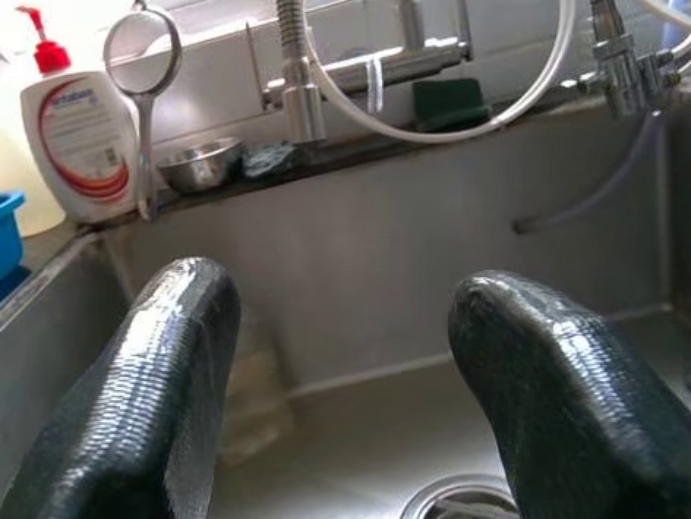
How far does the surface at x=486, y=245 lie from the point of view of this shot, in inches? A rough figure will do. 22
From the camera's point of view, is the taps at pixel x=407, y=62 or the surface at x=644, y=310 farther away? surface at x=644, y=310
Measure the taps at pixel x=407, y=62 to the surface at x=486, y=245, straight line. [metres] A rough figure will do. 0.19
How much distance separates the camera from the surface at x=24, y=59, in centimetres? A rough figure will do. 50
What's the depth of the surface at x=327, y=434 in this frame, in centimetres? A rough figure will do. 55
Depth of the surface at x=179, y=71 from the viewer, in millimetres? 550
